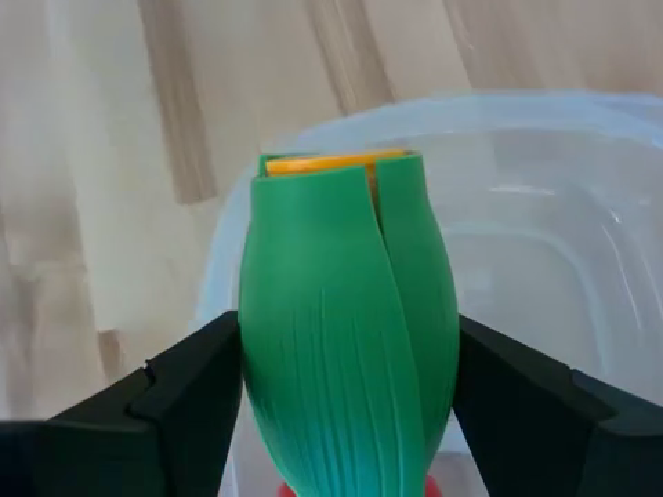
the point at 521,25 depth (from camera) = 185 mm
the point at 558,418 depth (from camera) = 66 mm
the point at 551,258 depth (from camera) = 168 mm
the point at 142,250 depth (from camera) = 175 mm
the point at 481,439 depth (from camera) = 87 mm
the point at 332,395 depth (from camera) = 77 mm
